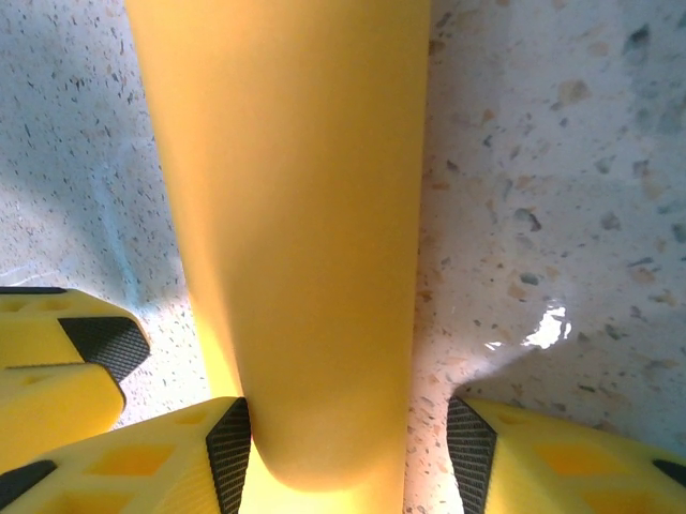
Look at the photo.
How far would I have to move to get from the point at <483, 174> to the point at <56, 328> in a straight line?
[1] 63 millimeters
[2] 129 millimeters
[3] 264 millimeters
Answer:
[2] 129 millimeters
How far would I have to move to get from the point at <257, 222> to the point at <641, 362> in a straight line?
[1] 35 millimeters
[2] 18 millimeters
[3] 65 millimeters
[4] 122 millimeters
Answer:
[3] 65 millimeters
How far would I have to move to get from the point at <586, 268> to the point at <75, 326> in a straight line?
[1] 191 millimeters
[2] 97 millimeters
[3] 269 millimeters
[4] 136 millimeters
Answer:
[4] 136 millimeters
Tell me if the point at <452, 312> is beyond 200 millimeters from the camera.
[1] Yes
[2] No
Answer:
[2] No
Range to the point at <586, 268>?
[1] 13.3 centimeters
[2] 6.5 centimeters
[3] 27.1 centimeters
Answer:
[2] 6.5 centimeters
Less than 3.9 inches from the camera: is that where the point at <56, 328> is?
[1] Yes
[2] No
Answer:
[2] No
